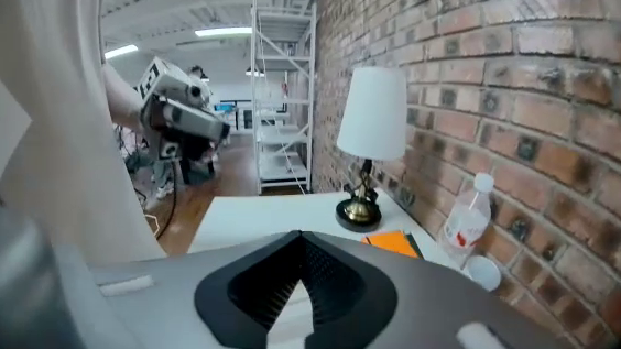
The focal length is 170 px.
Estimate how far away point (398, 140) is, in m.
0.307
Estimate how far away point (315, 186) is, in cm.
170.3
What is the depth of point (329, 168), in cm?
123.2
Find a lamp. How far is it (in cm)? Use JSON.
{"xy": [373, 126], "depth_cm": 30.3}
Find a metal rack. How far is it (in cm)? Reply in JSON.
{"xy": [282, 24], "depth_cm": 151.1}
